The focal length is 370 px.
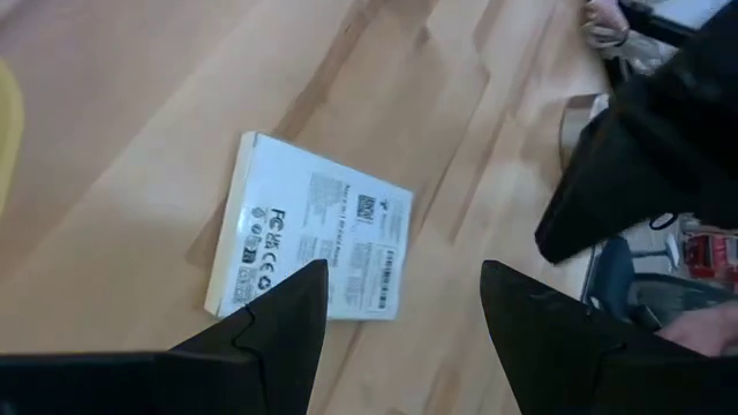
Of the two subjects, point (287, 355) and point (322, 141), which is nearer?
point (287, 355)

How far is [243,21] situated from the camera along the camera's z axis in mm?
179

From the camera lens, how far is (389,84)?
0.248 meters

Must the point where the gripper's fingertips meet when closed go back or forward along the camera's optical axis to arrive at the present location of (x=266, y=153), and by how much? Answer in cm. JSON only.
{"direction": "forward", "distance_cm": 6.4}

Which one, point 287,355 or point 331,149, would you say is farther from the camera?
point 331,149

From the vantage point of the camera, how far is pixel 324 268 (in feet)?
0.330

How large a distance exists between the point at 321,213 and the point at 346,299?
51 millimetres

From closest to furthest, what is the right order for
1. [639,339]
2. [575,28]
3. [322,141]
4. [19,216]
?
[639,339], [19,216], [322,141], [575,28]

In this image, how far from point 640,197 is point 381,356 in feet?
0.587

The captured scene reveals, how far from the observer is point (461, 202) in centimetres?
31.2

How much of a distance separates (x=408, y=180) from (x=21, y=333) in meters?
0.212

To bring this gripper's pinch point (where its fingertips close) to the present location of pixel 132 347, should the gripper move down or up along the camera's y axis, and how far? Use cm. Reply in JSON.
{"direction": "down", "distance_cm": 3.7}

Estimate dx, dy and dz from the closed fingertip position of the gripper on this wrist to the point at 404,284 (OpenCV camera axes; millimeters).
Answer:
(13, 33, 157)

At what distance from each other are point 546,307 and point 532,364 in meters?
0.014

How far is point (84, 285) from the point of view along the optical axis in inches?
5.53

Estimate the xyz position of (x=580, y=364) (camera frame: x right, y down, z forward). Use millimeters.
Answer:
(36, 26, 63)

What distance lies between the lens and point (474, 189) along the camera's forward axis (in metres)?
0.325

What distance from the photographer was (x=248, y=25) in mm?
181

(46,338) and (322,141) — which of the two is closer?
(46,338)

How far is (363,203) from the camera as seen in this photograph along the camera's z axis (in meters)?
0.216

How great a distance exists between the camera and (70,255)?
0.450 feet

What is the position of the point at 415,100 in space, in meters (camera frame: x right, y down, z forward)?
(0.031, -0.079, 0.267)

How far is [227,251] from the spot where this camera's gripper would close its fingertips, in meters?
0.092

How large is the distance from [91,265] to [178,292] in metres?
0.034

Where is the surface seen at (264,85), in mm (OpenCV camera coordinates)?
(-54, -63, 188)

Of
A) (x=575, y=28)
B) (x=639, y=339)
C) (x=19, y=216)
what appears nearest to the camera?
(x=639, y=339)
